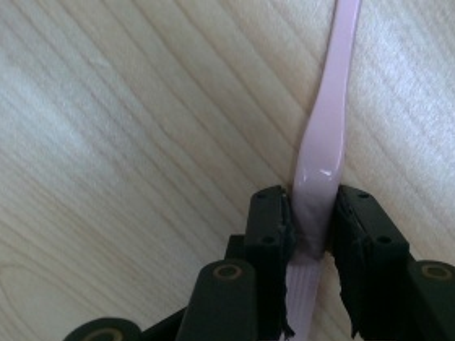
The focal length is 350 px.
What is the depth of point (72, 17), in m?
0.095
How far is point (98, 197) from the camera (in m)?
0.110
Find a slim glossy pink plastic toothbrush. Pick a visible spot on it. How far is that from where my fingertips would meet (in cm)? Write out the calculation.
Where the fingertips would meet: pixel (306, 215), depth ≈ 11.2 cm
Slim glossy pink plastic toothbrush: pixel (320, 153), depth ≈ 8.8 cm
Forward = object depth - fingertip depth = 8.8 - 11.2 = -2.4 cm
Right of the fingertips ≈ 0.2 cm
Down from the fingertips ≈ -1.7 cm
Distance = sqrt(forward^2 + right^2 + down^2) = sqrt((-2.4)^2 + 0.2^2 + (-1.7)^2) = 2.9 cm
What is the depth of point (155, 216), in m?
0.111
